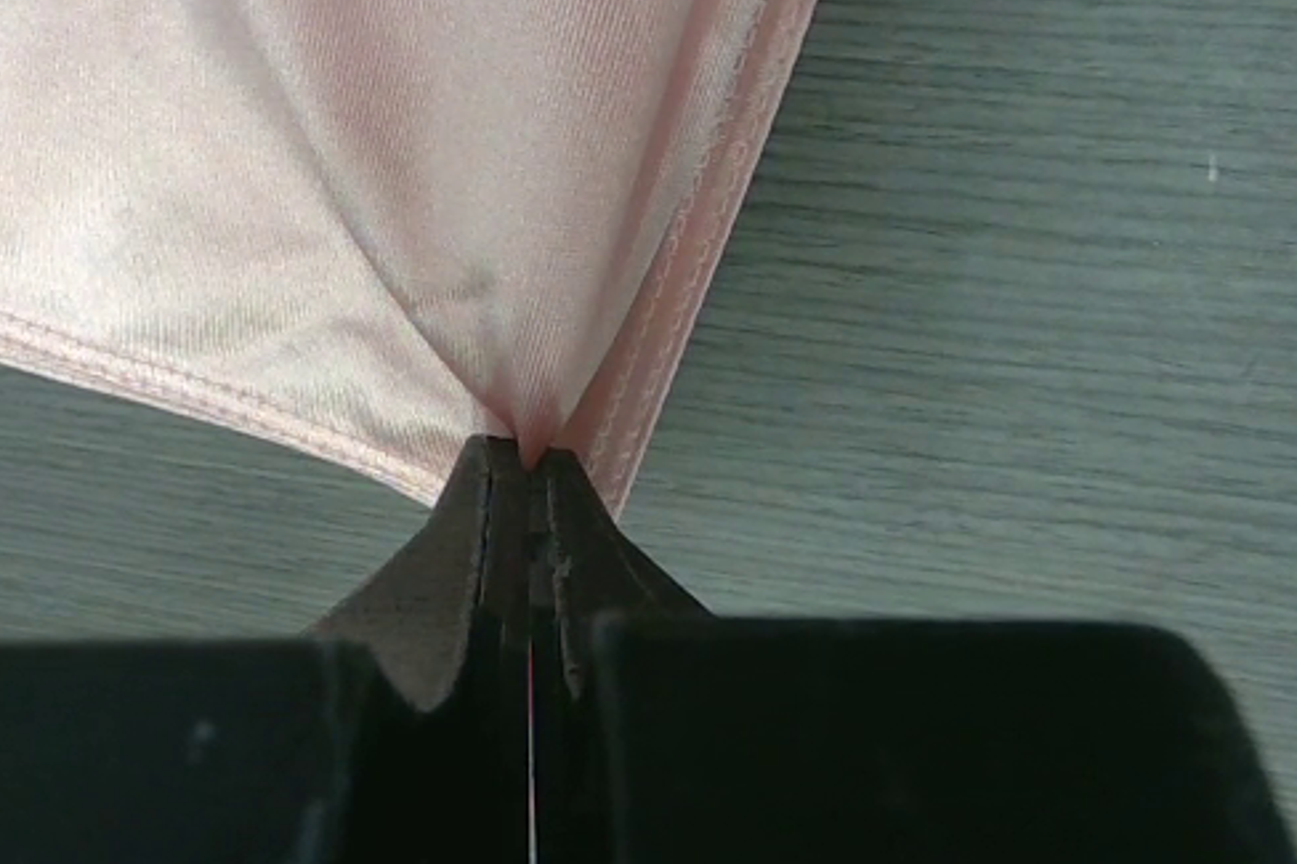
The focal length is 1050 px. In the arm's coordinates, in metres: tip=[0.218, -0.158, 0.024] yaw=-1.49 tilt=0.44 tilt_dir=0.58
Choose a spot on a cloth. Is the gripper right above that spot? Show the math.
Cloth: at (293, 73)
Where the gripper would land: (533, 449)
Error right in the image ≈ -0.035 m
Error up in the image ≈ 0.053 m
Image right, in the arm's axes = (cos(yaw), sin(yaw)) = (cos(-1.49), sin(-1.49)) = (0.081, -0.997)
Image up, in the arm's axes = (-sin(yaw), cos(yaw)) = (0.997, 0.081)
Move = error right × image right + error up × image up = -0.035 × (0.081, -0.997) + 0.053 × (0.997, 0.081) = (0.050, 0.039) m
Goal = tip + move = (0.218, -0.158) + (0.050, 0.039) = (0.268, -0.119) m
Length of the move = √(0.050² + 0.039²) = 0.063 m
Lined up (within 0.02 m)? 0.063 ≥ 0.02, so no
